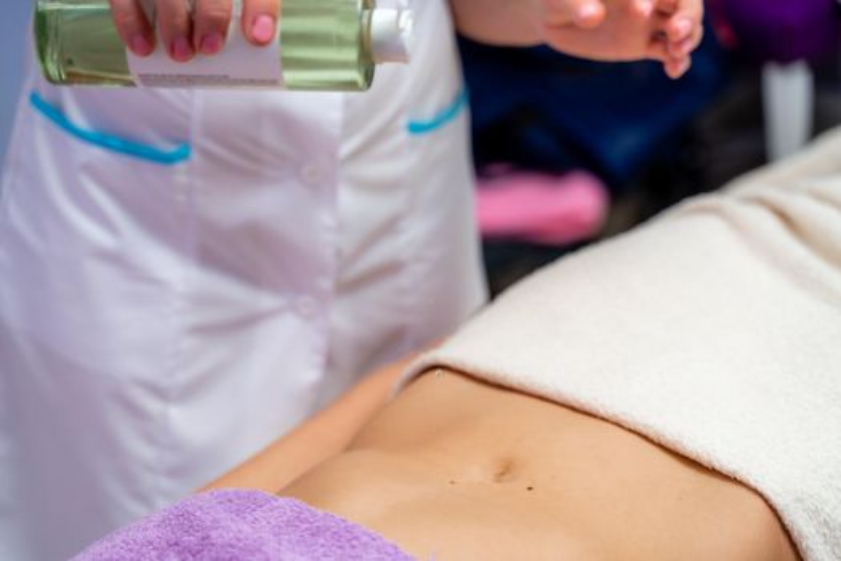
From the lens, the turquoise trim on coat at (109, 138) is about 116.0 centimetres away.
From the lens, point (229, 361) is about 121.8 centimetres away.
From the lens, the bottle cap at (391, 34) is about 98.3 centimetres away.
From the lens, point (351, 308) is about 124.2 centimetres away.
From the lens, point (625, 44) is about 112.9 centimetres away.
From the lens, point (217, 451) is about 122.5 centimetres away.
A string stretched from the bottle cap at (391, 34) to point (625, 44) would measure 21.1 centimetres.
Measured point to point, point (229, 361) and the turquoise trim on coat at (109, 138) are 17.9 centimetres apart.
